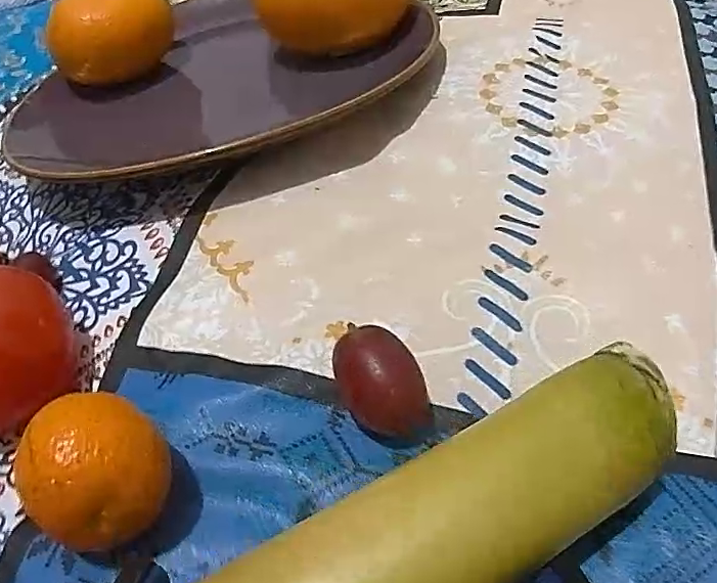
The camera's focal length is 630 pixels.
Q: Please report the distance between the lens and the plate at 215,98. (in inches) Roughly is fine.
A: 10 in
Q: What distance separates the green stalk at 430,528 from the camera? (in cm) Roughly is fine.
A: 11 cm
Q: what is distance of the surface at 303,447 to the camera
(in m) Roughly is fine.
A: 0.15 m
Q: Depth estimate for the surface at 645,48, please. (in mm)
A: 248 mm
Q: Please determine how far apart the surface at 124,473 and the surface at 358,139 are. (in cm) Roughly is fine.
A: 15 cm
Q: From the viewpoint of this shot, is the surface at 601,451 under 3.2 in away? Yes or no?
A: No
